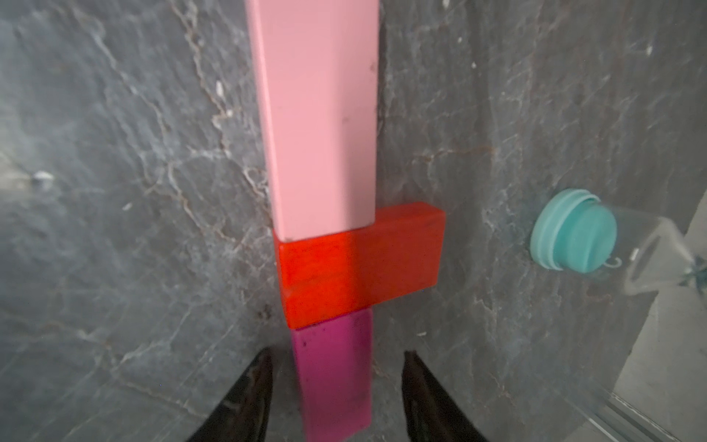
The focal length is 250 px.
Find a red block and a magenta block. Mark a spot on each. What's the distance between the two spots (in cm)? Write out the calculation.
Red block: pixel (359, 264), depth ≈ 7.9 cm
Magenta block: pixel (333, 375), depth ≈ 9.0 cm
Gap across the image ≈ 4.0 cm
Depth gap = 9.0 − 7.9 = 1.1 cm
Distance = √(gap across the image² + depth gap²) = √(4.0² + 1.1²) = 4.1 cm
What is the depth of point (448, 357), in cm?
14.3
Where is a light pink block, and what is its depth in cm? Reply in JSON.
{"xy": [320, 114], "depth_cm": 6.2}
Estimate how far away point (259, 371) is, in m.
0.081
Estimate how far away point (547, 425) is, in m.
0.250
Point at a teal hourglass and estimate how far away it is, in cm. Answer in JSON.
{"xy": [573, 229], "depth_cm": 12.2}
